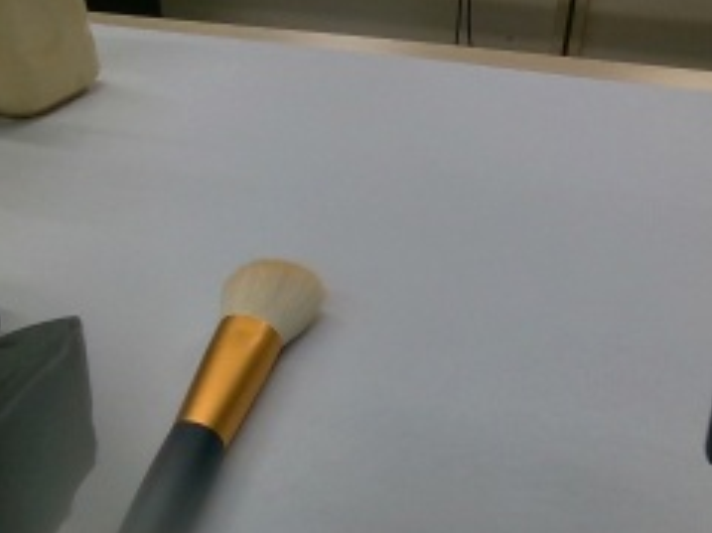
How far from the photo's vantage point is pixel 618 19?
142.4 cm

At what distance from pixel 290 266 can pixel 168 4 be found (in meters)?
1.734

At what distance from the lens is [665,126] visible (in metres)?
0.368

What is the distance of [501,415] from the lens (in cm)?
20.1

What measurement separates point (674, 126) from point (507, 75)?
11.6 cm

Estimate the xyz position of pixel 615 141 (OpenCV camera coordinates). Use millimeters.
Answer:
(139, -67, 354)

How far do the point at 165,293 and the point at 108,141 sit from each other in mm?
161

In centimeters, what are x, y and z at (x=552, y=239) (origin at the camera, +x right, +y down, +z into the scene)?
(8.4, -1.1, 28.0)

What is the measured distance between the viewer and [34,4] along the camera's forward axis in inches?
15.21

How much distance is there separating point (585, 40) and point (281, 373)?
146.3cm

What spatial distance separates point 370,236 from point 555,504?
14.5 centimetres

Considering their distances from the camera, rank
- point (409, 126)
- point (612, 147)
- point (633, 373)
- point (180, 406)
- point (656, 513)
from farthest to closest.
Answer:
point (409, 126)
point (612, 147)
point (633, 373)
point (180, 406)
point (656, 513)

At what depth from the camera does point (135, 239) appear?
0.292 meters

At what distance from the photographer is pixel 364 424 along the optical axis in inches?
7.88

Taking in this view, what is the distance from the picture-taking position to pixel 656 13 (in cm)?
139.3

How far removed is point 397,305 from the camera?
24.8cm

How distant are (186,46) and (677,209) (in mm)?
385

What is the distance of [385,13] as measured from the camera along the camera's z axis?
1.561 m

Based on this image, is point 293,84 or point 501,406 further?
point 293,84

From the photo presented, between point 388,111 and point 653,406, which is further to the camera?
point 388,111

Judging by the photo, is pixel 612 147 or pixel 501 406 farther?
pixel 612 147

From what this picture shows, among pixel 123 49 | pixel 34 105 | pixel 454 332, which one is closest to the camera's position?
pixel 454 332

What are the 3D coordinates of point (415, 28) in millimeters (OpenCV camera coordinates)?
(140, -561, 1557)
